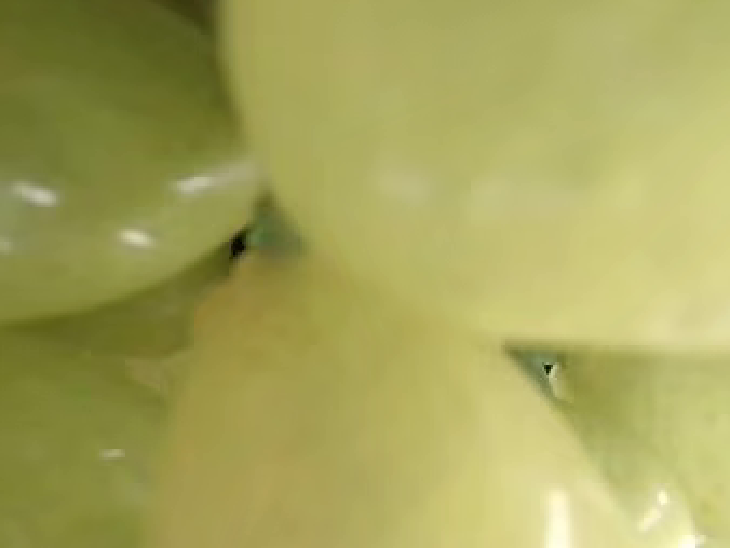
camera-to-point at (141, 139) distance: 0.063 m
the point at (141, 139) to the point at (592, 361) dist: 0.051 m
the point at (528, 449) distance to camera: 0.061 m
depth of the point at (450, 436): 0.059 m
